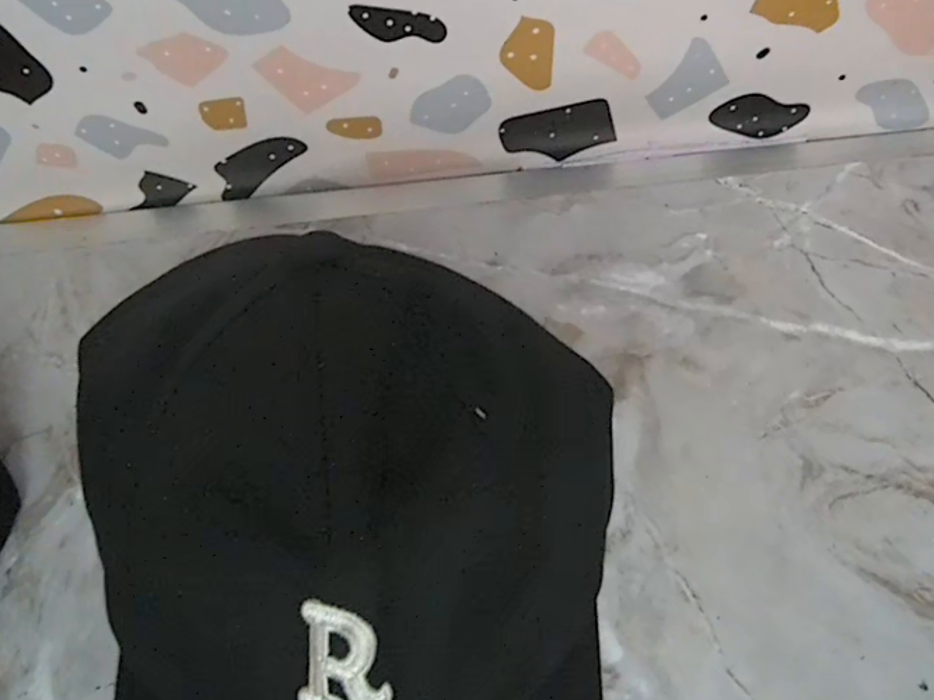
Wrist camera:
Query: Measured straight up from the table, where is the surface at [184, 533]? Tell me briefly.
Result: Its height is 0.073 m.
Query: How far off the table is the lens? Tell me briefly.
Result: It's 0.345 m up.
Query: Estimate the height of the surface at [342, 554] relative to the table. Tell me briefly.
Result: Its height is 0.080 m.
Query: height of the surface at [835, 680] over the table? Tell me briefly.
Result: It's 0.000 m up.
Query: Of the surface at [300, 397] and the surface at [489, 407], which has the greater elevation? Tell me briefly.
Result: The surface at [300, 397] is higher.
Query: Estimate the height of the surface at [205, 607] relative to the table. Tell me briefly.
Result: Its height is 0.062 m.
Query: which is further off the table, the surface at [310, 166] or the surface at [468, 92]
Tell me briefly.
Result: It's the surface at [468, 92].
